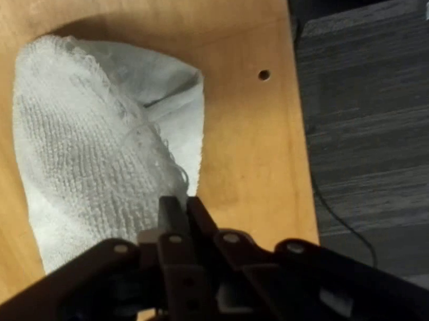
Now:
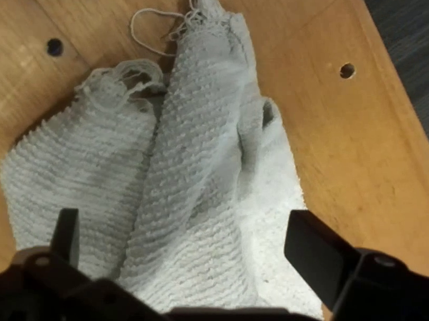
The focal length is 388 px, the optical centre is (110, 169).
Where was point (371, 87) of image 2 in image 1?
[277, 94]
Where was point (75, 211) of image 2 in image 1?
on the gripper
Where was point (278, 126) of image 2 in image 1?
[199, 91]
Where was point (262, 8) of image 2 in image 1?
[219, 9]
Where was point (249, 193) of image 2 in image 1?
[166, 128]
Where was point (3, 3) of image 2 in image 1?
out of view
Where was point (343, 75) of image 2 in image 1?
[260, 76]
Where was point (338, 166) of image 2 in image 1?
[237, 139]
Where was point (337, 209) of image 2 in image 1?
[227, 169]
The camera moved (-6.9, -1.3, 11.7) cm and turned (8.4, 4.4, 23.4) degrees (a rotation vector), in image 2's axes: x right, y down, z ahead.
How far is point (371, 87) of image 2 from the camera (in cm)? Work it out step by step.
Same point in image 1: (277, 94)
Lens distortion: small
With the camera's turn undone = (277, 94) rotated by (-8.4, -4.4, -23.4) degrees = (210, 101)
Disparity in x = 210 − 371 = -161 px
Pixels from centre = 210 − 110 = 100 px
Depth = (focal length × move right − pixels from centre × move ahead) ÷ disparity = (388 × (-6.9) − 100 × 11.7) ÷ (-161) = (-2677.2 − 1170) ÷ (-161) = -3847.2 ÷ (-161) = 23.9 cm
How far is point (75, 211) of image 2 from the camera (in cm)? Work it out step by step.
Same point in image 1: it moves with the camera, so can't triangulate
Depth by eye ≈ 15.3 cm
